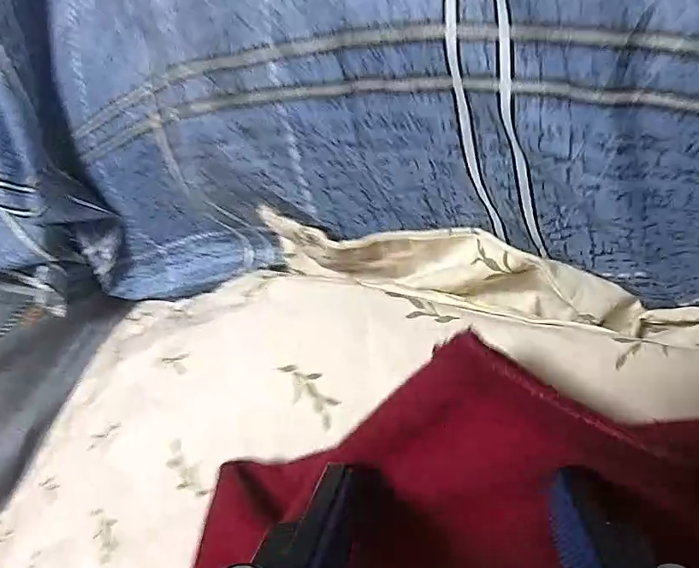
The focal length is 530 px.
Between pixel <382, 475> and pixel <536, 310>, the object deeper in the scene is pixel <536, 310>.
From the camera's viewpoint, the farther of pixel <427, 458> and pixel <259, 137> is pixel <259, 137>.
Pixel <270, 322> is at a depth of 191 mm.
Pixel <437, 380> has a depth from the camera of 133 mm.
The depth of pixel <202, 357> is 200 mm.
